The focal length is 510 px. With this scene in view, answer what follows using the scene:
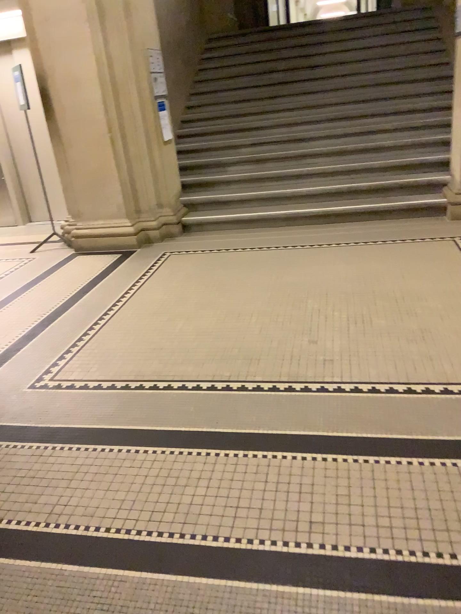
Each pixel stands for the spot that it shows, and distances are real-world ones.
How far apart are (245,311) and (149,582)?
6.67ft

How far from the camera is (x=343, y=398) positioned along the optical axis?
2.39 metres

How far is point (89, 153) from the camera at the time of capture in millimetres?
4988

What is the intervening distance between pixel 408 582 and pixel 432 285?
236 cm

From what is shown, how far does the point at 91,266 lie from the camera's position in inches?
189

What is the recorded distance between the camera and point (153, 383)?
2695 millimetres

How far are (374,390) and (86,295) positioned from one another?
8.25 feet

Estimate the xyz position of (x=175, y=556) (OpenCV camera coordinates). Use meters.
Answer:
(-0.18, 0.84, 1.67)

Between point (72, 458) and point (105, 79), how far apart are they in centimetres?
381

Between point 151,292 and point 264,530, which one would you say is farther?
point 151,292

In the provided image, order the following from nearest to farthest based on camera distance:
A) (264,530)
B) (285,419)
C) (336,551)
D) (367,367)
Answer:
(336,551) → (264,530) → (285,419) → (367,367)

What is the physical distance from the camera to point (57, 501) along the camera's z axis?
77.4 inches

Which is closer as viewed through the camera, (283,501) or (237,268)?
(283,501)

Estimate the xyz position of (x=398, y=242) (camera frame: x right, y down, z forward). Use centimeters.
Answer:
(148, -51, 445)

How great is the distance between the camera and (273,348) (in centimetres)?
292

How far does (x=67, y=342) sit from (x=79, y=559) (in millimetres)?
1758

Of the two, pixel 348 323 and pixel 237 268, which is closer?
pixel 348 323

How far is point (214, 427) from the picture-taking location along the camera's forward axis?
2299 mm

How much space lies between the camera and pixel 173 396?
257 centimetres

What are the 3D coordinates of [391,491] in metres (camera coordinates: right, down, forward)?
(0.58, 0.69, 1.82)

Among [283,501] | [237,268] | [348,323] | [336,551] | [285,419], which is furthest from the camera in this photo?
[237,268]

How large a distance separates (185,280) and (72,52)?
239 centimetres

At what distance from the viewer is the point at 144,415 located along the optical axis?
2.45m
